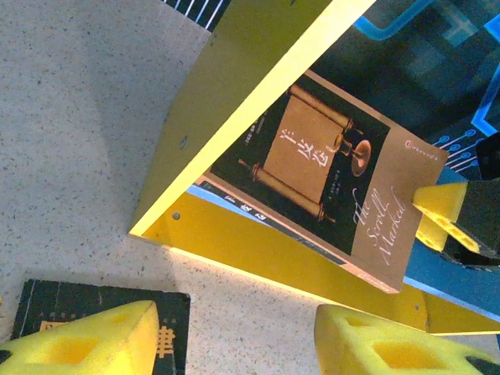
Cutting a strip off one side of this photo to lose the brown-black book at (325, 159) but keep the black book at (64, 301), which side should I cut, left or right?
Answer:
right
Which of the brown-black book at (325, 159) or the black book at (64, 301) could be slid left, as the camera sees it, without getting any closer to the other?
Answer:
the black book
